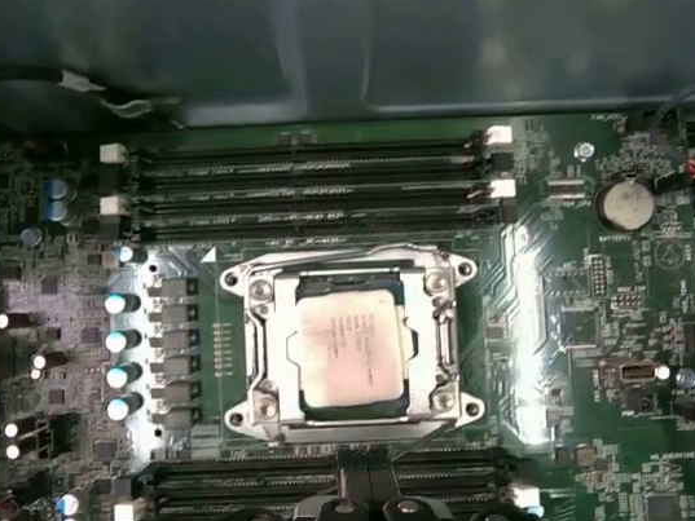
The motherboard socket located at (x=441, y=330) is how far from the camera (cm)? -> 20.1 cm
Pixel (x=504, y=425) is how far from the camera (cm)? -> 20.5 cm
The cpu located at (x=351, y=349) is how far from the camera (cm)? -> 19.7 cm
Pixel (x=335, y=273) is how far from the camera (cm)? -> 20.3 cm
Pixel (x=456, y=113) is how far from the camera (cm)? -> 20.9 cm
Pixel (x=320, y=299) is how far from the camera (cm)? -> 19.8 cm
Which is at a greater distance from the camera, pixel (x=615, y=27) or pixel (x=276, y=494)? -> pixel (x=276, y=494)
